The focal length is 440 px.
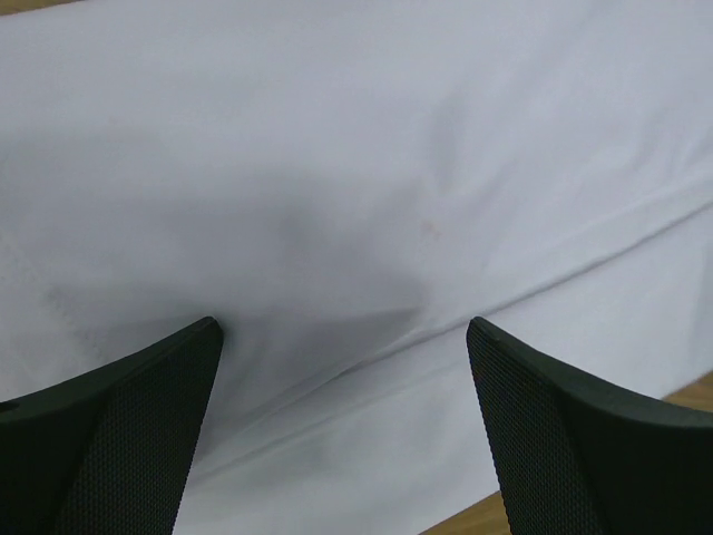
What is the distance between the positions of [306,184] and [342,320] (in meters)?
0.053

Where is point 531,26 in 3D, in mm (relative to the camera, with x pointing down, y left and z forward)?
(-101, -71, 176)

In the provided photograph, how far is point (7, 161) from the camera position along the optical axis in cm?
12.5

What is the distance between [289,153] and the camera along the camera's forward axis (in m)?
0.152

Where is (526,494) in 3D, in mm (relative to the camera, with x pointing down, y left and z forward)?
(50, -38, 98)

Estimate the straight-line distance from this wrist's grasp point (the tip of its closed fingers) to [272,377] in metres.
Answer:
0.036

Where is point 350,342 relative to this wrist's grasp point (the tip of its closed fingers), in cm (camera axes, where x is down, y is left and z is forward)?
(0.9, -0.3, 2.3)

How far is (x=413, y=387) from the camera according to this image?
7.35 inches

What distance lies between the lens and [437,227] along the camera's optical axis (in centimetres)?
17.7

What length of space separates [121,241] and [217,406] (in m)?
0.067

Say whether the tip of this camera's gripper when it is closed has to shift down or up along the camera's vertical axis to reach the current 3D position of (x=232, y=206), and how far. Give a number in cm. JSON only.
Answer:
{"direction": "up", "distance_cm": 4.1}

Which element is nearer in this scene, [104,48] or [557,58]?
[104,48]

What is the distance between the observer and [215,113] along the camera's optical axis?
0.142 meters

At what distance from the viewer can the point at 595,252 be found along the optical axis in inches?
8.25

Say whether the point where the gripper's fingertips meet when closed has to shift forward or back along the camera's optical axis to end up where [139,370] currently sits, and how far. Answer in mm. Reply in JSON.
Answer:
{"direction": "back", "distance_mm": 52}

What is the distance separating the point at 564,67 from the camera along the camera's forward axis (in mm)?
185

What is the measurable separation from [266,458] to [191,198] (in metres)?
0.102

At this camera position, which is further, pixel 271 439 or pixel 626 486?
pixel 271 439

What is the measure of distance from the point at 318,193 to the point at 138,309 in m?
0.073

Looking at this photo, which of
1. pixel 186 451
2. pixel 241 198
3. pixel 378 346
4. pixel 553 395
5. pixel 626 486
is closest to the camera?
pixel 626 486

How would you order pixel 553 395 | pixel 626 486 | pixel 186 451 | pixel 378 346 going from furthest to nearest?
pixel 378 346 > pixel 186 451 > pixel 553 395 > pixel 626 486

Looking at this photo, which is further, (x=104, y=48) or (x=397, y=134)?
(x=397, y=134)

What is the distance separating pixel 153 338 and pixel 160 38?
9.6cm

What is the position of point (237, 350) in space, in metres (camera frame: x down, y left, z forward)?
(0.028, 0.044, 0.158)

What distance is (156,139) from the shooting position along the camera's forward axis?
0.450 ft

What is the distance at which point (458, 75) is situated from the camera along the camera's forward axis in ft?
0.554

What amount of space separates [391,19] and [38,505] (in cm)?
16.7
